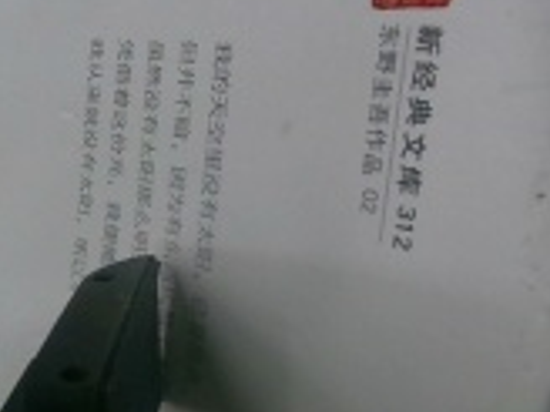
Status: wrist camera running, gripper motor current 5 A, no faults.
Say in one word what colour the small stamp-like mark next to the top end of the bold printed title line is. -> Red
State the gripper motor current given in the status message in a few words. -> It is 5 A.
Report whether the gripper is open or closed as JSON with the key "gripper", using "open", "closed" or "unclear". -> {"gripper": "unclear"}
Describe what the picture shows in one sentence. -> A blurry close-up shows a pale book cover with sideways Chinese text and part of a red mark at the top, with a dark gripper finger reaching in from the lower left.
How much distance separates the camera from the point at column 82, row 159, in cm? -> 13.5 centimeters
